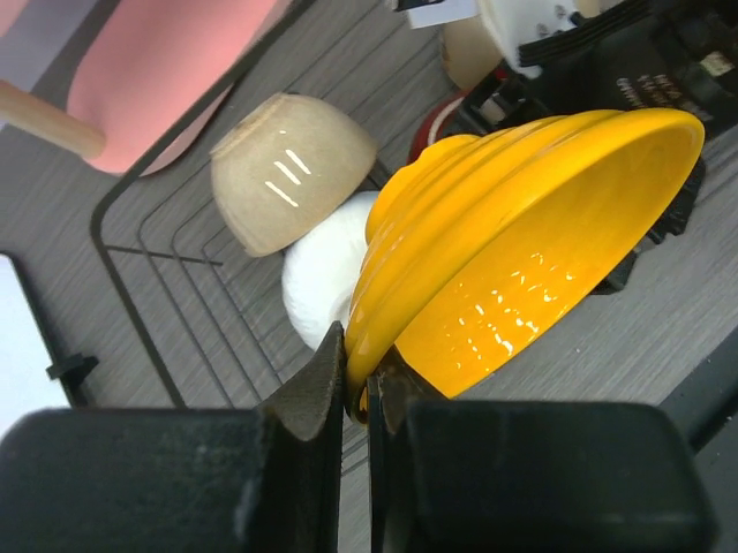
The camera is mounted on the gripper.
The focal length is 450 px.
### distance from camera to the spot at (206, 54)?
Roughly 42.4cm.

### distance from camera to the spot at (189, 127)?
Roughly 42.0cm.

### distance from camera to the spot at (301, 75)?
Roughly 41.9cm.

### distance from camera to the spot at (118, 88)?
Roughly 45.3cm.

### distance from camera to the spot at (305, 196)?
Roughly 24.7cm.

